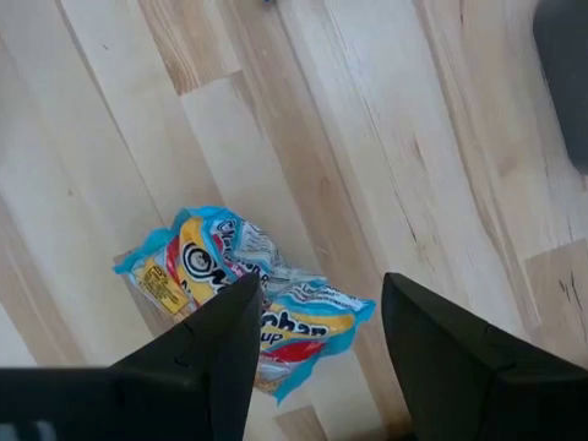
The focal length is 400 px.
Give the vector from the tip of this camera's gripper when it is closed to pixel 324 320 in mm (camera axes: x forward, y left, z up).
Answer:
(96, -7, -32)

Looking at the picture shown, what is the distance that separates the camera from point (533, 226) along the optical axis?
270 mm

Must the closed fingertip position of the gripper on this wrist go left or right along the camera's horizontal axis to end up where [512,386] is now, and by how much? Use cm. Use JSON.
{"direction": "right", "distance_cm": 2.2}

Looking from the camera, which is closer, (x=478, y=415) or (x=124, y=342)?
(x=478, y=415)

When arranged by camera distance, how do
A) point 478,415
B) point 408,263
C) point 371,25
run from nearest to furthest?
point 478,415 → point 371,25 → point 408,263

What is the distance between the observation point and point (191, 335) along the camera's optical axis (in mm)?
68

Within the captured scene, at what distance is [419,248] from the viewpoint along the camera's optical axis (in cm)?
27.3

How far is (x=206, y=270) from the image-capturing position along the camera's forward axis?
198 mm

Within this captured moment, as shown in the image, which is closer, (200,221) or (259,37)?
(200,221)

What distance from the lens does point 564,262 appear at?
0.28 metres

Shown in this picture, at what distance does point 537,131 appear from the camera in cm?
25.8

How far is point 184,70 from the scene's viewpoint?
249 millimetres

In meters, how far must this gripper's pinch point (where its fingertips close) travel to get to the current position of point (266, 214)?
0.16

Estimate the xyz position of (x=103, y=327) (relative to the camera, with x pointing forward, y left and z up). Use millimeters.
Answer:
(284, 139, -78)

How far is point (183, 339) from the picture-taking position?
0.07 m

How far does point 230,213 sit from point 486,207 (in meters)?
0.17

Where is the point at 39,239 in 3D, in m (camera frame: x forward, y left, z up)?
(0.270, 0.177, -0.013)

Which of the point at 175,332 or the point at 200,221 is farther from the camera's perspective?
the point at 200,221

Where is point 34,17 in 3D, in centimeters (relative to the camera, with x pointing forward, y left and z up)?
(24.0, 16.1, 12.6)

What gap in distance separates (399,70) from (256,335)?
0.693ft

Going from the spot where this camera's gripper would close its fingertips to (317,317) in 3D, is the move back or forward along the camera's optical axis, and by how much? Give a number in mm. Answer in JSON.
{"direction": "forward", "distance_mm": 96}

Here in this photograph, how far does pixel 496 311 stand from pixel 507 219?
0.218 ft

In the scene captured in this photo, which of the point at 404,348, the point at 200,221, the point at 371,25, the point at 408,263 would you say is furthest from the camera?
the point at 408,263

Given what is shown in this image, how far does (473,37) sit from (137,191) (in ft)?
0.77

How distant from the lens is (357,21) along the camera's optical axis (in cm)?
24.4

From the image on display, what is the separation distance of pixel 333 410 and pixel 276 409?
0.144 feet

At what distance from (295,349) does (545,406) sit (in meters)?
0.18
